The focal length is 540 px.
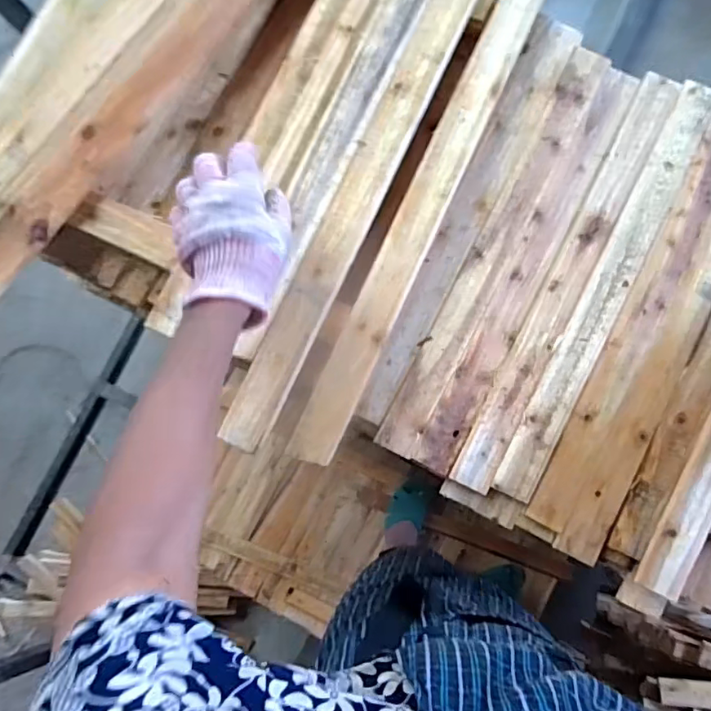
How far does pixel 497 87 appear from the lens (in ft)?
1.912

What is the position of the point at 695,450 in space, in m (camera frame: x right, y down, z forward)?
(0.336, 0.093, 0.482)

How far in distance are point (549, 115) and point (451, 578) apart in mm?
600

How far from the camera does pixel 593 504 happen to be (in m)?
0.499

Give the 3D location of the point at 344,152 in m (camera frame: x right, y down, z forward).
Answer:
(-0.005, -0.203, 0.577)

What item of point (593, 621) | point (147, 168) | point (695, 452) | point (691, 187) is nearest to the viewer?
point (695, 452)

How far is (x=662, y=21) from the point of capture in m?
2.078

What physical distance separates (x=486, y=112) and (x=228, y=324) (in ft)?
1.168

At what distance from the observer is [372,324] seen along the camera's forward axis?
0.535 m

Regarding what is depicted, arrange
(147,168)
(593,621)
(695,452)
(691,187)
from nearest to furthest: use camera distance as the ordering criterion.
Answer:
(695,452)
(691,187)
(147,168)
(593,621)

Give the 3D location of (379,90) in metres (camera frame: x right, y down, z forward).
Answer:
(0.032, -0.270, 0.586)

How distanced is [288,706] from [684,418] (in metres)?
0.440

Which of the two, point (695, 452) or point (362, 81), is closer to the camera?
point (695, 452)

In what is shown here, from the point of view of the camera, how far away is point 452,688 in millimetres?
311

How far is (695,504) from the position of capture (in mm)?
467

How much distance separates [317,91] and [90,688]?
0.541 meters

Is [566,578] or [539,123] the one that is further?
[566,578]

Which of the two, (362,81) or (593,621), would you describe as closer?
(362,81)

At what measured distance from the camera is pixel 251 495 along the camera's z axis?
1.477 meters

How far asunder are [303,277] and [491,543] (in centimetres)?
104.1

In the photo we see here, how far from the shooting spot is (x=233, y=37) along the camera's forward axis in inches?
26.66

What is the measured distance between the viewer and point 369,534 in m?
1.374

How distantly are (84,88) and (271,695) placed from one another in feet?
2.107
